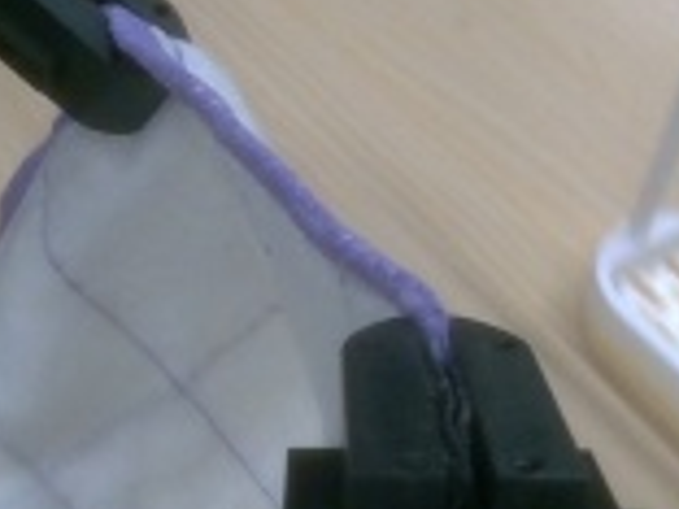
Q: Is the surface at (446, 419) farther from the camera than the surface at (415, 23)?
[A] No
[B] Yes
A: [A]
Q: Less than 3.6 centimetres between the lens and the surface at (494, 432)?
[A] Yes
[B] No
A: [B]
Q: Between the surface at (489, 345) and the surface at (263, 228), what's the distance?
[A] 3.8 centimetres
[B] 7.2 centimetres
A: [B]
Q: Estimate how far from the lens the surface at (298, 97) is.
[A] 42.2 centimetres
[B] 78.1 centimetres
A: [A]
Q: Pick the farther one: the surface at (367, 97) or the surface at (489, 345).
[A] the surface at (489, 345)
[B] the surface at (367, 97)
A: [B]
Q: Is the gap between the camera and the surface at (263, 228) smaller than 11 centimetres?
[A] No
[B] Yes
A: [A]
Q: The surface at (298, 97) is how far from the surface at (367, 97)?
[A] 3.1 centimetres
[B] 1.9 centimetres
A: [A]
